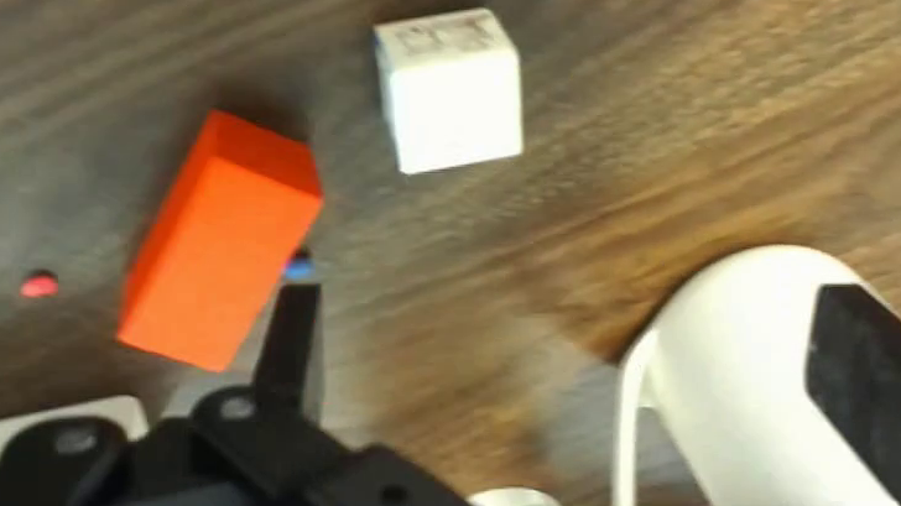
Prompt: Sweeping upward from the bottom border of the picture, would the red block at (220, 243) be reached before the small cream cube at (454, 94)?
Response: yes

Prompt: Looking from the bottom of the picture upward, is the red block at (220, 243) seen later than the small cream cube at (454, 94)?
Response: no

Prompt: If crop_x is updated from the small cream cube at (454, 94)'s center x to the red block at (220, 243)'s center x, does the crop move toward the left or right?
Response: left

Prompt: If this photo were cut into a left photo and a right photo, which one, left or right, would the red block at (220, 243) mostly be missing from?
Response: right

